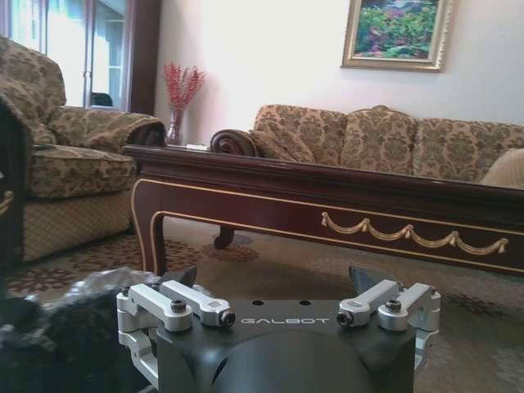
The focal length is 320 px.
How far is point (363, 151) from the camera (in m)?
2.486
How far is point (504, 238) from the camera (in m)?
0.781
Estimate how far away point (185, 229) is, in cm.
201.7
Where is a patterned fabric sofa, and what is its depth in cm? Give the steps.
Location: (385, 143)
Edge pixels: (255, 124), (503, 153)
Apparent size = sqrt((503 - 255)^2 + (153 - 124)^2) = 250 px
True size: about 183.9 cm
Distance = focal length * true size / apparent size = 320 * 183.9 / 250 = 235.4 cm
